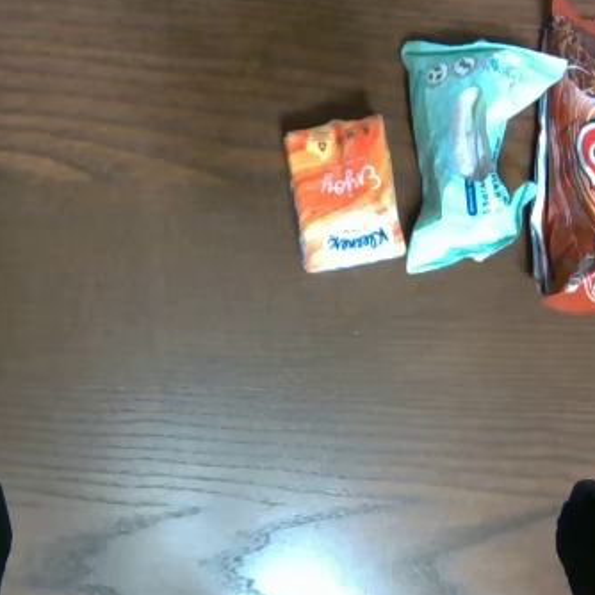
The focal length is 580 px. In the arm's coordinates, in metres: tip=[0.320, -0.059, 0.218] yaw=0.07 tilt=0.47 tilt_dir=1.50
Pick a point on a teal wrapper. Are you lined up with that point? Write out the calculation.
Teal wrapper: at (481, 79)
Going straight down, the gripper lands at: (252, 373)
Gap right in the image ≈ 0.110 m
Gap up in the image ≈ 0.150 m
Image right, in the arm's axes = (cos(yaw), sin(yaw)) = (cos(0.07), sin(0.07)) = (0.998, 0.070)
Image up, in the arm's axes = (-sin(yaw), cos(yaw)) = (-0.070, 0.998)
Move = gap right · image right + gap up · image up = 0.110 · (0.998, 0.070) + 0.150 · (-0.070, 0.998) = (0.099, 0.157) m
New position = tip + move = (0.320, -0.059) + (0.099, 0.157) = (0.419, 0.098) m
Length of the move = √(0.099² + 0.157²) = 0.186 m
Lined up (within 0.02 m)? 0.186 ≥ 0.02, so no
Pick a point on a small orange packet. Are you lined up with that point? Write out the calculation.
Small orange packet: at (335, 150)
Going straight down, the gripper lands at: (252, 373)
Gap right in the image ≈ 0.040 m
Gap up in the image ≈ 0.116 m
Image right, in the arm's axes = (cos(yaw), sin(yaw)) = (cos(0.07), sin(0.07)) = (0.998, 0.070)
Image up, in the arm's axes = (-sin(yaw), cos(yaw)) = (-0.070, 0.998)
Move = gap right · image right + gap up · image up = 0.040 · (0.998, 0.070) + 0.116 · (-0.070, 0.998) = (0.032, 0.119) m
New position = tip + move = (0.320, -0.059) + (0.032, 0.119) = (0.352, 0.060) m
Length of the move = √(0.032² + 0.119²) = 0.123 m
Lined up (within 0.02 m)? 0.123 ≥ 0.02, so no
